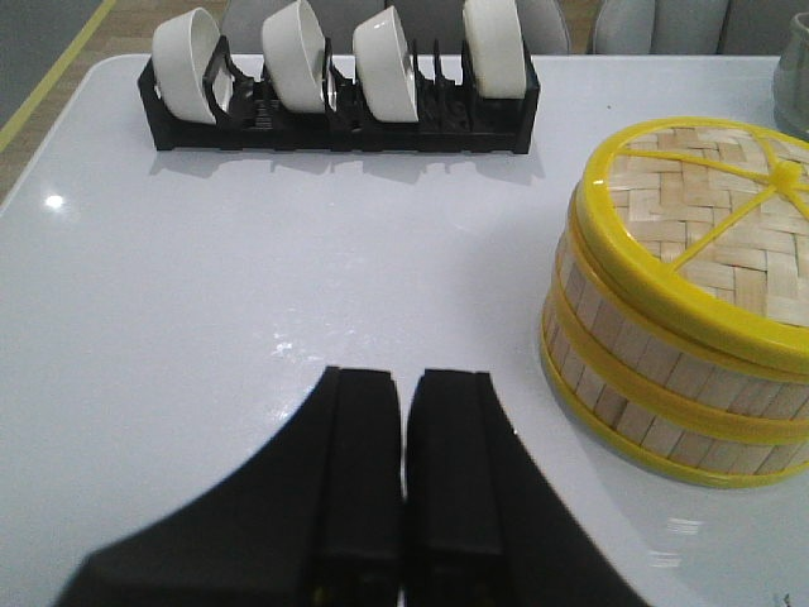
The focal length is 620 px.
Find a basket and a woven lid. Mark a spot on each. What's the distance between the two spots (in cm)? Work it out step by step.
Basket: pixel (675, 331), depth ≈ 34.0 cm
Woven lid: pixel (689, 211), depth ≈ 36.6 cm
Difference in the image plane ≈ 7.1 cm
Depth difference = 36.6 - 34.0 = 2.6 cm
Straight-line distance = √(difference in the image plane² + depth difference²) = √(7.1² + 2.6²) = 7.6 cm
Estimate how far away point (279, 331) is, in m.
0.493
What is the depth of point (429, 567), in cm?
7.3
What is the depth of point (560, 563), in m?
0.071
